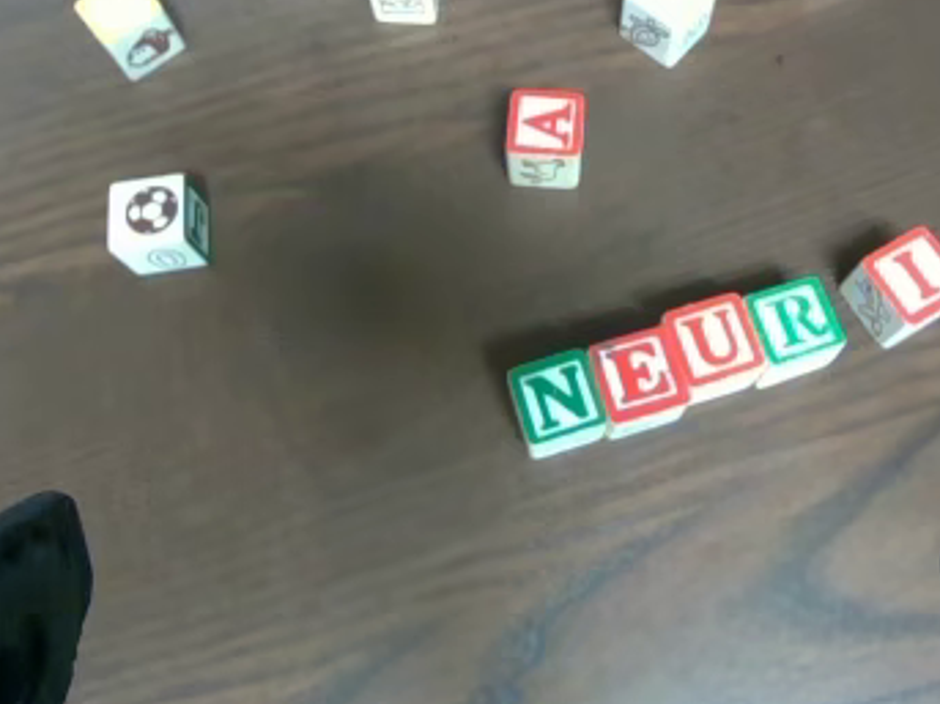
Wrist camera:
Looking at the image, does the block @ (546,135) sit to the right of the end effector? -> Yes
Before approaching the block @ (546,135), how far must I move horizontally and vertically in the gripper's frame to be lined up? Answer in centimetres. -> It's 1.5 centimetres right and 5.0 centimetres down in the gripper's frame.
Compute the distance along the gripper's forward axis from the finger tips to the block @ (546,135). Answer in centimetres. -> 26.6 centimetres from the fingertips.
